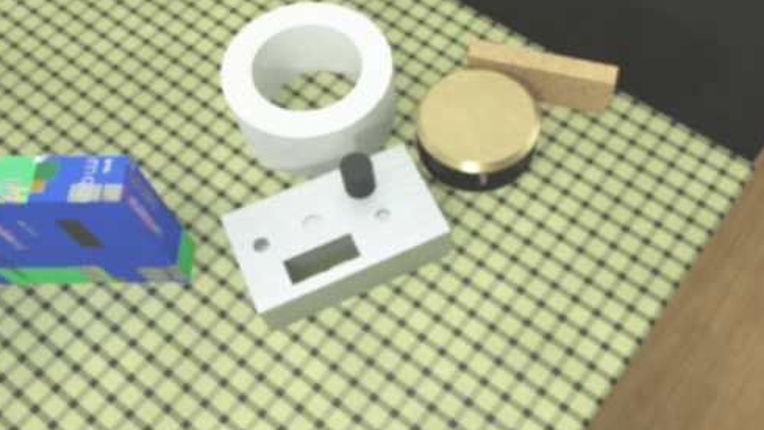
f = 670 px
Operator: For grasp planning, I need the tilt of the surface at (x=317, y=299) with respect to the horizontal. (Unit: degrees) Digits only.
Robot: 90
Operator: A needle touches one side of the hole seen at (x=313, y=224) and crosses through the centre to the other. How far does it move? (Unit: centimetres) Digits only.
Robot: 1.4
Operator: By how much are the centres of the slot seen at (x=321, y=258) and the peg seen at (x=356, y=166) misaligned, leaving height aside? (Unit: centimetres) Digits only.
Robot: 5.6
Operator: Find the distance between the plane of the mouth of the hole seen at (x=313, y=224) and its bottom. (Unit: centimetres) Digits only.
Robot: 0.4
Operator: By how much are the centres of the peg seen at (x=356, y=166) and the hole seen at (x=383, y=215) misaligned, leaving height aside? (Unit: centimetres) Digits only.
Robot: 2.7
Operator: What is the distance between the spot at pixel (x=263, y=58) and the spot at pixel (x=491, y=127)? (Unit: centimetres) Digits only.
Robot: 16.8
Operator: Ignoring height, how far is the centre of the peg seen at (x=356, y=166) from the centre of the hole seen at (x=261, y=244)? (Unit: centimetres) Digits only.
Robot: 7.3
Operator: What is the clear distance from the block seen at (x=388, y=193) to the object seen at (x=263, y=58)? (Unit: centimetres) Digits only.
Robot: 1.9
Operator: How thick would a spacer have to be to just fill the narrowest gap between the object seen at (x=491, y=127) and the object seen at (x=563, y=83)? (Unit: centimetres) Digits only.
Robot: 0.6
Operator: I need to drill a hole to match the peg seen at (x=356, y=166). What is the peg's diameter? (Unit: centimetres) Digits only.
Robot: 2.1
